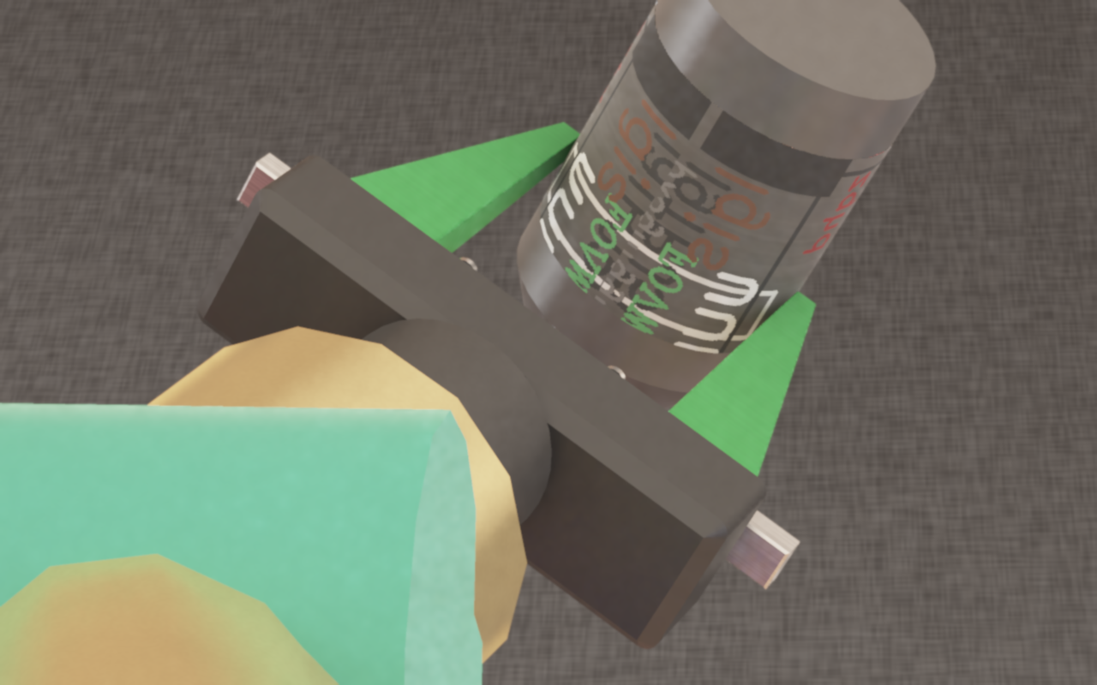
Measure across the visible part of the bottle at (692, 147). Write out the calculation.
Actual size ≈ 5.3 cm
Edge pixels: (604, 91), (833, 237)
Size in pixels = √((833 - 604)² + (237 - 91)²) = 272 px
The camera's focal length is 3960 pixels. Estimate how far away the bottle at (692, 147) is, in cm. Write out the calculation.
Distance = focal length · actual size / size in pixels = 3960 · 5.3 / 272 = 77.2 cm
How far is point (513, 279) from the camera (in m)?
2.939
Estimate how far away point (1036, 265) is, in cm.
291.7
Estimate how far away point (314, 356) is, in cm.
65.4
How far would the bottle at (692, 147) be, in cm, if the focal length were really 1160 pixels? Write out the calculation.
Distance = focal length · actual size / size in pixels = 1160 · 5.3 / 272 = 22.6 cm
